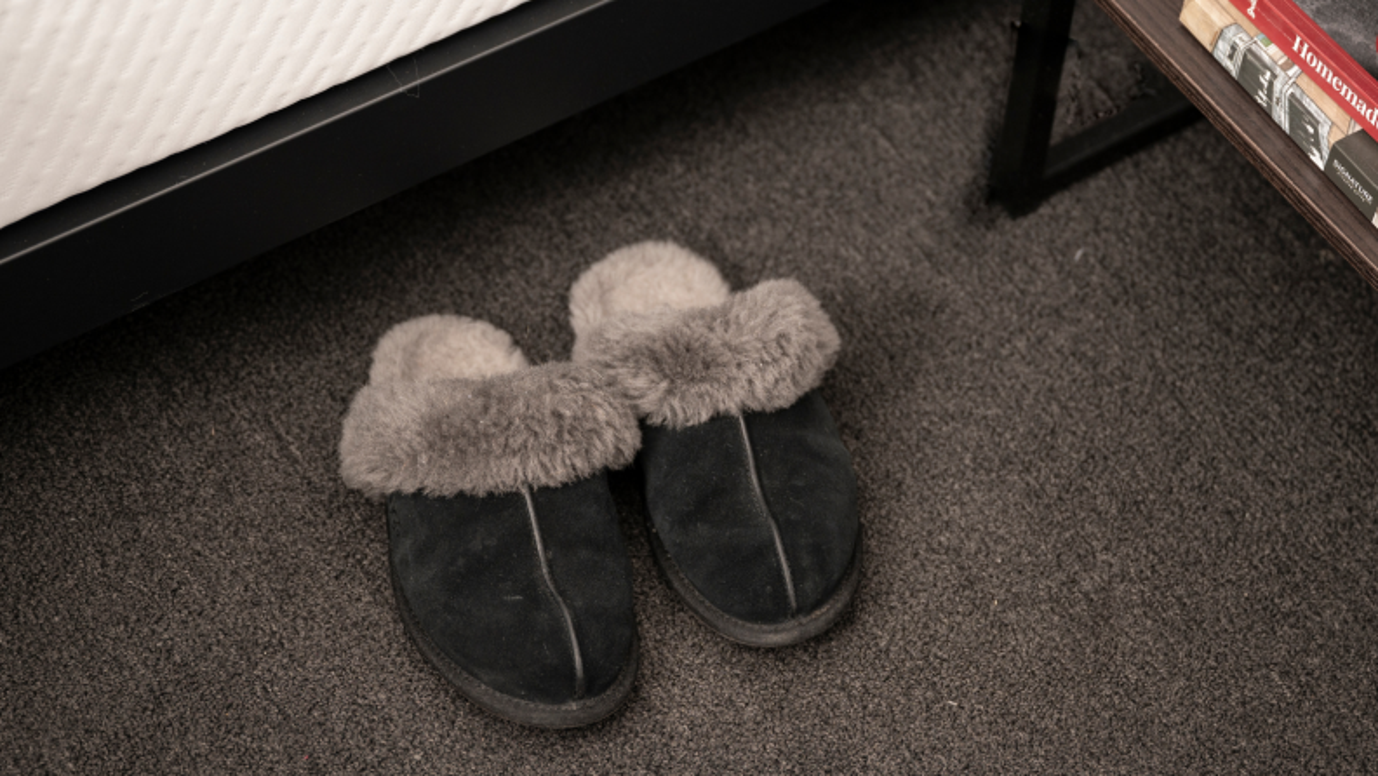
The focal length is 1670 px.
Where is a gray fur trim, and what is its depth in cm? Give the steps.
Pixel: (486, 434)
Edges: (340, 444), (635, 420)
Apparent size = √((635 - 340)² + (444 - 420)²) = 296 px
True size ≈ 15.7 cm
Distance from the camera = focal length · true size / apparent size = 1670 · 15.7 / 296 = 88.6 cm
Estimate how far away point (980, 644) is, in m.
0.925
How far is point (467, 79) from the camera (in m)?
0.889
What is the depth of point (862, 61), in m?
1.113
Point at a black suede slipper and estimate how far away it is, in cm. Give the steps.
Pixel: (500, 517)
Edges: (430, 319), (573, 726)
Apparent size = √((573 - 430)² + (726 - 319)²) = 431 px
True size ≈ 22.7 cm
Distance from the camera = focal length · true size / apparent size = 1670 · 22.7 / 431 = 88.0 cm
